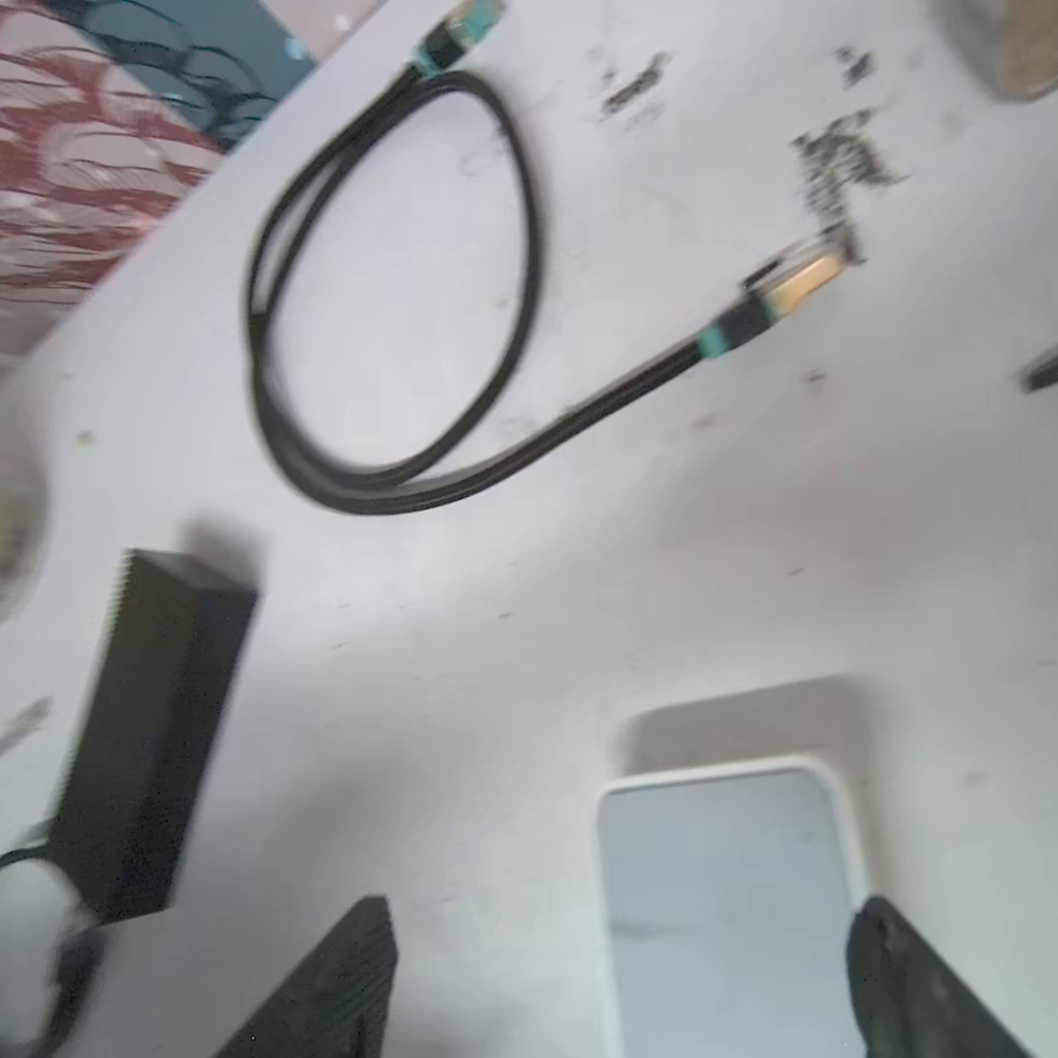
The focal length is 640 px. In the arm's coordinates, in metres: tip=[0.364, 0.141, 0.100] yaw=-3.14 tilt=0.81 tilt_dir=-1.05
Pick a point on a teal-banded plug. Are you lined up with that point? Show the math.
Teal-banded plug: at (450, 45)
Going straight down, the gripper lands at: (750, 844)
Gap right in the picture: about -0.120 m
Gap up in the picture: about 0.291 m
Picture right, in the arm's axes = (cos(yaw), sin(yaw)) = (cos(-3.14), sin(-3.14)) = (-1.000, -0.002)
Picture up, in the arm's axes = (-sin(yaw), cos(yaw)) = (0.002, -1.000)
Move = gap right * picture right + gap up * picture up = -0.120 * (-1.000, -0.002) + 0.291 * (0.002, -1.000) = (0.121, -0.291) m
Goal = tip + move = (0.364, 0.141) + (0.121, -0.291) = (0.485, -0.150) m
Length of the move = sqrt(0.121^2 + (-0.291)^2) = 0.315 m
Lined up (within 0.02 m)? 0.315 >= 0.02, so no
